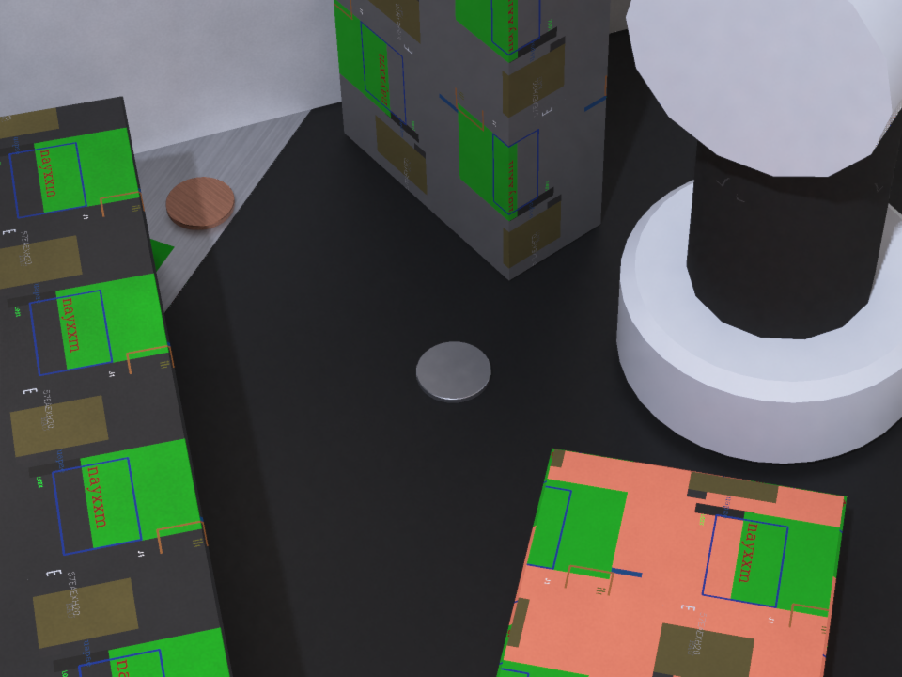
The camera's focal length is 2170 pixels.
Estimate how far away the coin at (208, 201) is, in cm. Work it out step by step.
Physical span ≈ 2.1 cm
Opposite edges: (166, 209), (234, 197)
Span in pixels = √((234 − 166)² + (209 − 197)²) = 69 px
Depth = focal length × physical span / span in pixels = 2170 × 2.1 / 69 = 66.0 cm
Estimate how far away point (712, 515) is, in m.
0.559
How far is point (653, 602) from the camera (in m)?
0.542
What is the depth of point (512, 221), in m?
0.636
